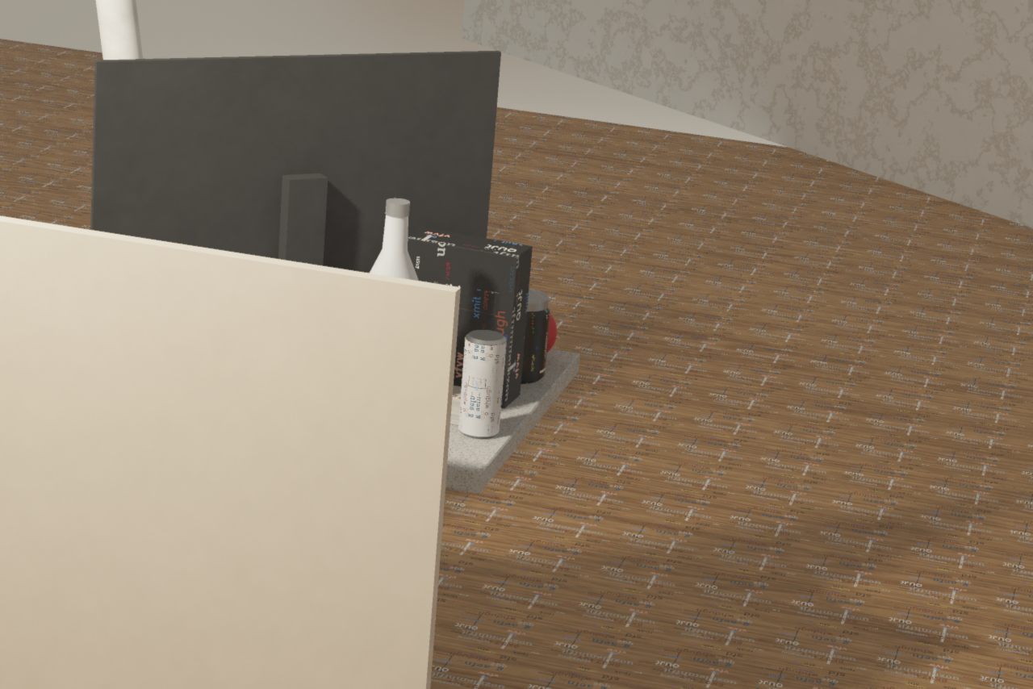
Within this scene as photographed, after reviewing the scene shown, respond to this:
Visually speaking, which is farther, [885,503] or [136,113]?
[885,503]

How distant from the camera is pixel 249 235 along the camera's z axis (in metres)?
3.233

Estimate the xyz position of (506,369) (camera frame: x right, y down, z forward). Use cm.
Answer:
(-1.3, 3.4, 323.4)

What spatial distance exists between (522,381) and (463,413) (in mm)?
233

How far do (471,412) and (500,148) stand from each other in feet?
14.207

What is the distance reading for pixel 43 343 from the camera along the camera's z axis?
9.434 ft

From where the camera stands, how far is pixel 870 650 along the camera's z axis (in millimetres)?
4149

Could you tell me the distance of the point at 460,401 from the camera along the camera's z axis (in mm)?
3163

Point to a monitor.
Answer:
(294, 150)

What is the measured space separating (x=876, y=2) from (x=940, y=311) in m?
1.553

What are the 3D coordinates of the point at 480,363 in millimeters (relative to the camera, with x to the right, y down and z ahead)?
(-46, 24, 3098)

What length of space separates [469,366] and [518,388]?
200 mm

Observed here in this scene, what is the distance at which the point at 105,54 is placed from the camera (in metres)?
3.380

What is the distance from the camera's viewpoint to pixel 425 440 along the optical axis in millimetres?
2781

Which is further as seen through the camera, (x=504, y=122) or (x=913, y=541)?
(x=504, y=122)

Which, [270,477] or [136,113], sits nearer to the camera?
[270,477]

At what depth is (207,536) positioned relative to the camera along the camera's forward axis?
2.892 m

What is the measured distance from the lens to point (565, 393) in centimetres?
529.3
